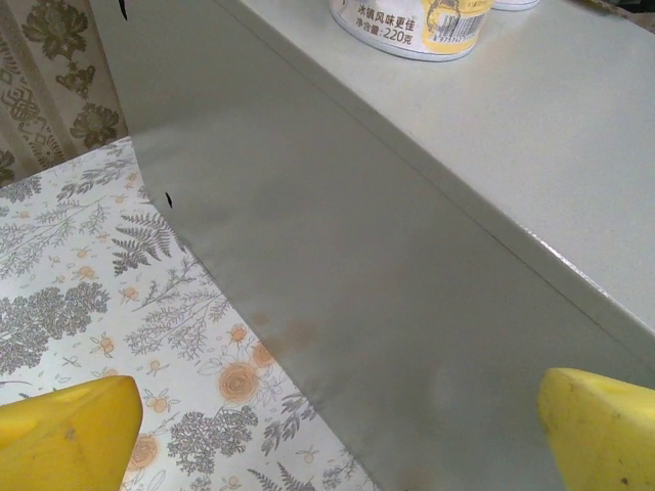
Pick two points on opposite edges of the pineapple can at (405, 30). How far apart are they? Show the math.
Physical size ≈ 5.9 cm
Edge pixels: (347, 30), (479, 30)
Apparent size = 479 - 347 = 132 px
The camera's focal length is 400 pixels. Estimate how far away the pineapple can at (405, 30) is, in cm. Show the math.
Depth = focal length × physical size / apparent size = 400 × 5.9 / 132 = 17.9 cm
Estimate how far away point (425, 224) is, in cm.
15.7
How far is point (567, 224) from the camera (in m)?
0.131
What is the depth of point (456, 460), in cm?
23.2
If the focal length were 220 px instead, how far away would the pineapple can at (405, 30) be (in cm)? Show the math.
Depth = focal length × physical size / apparent size = 220 × 5.9 / 132 = 9.8 cm
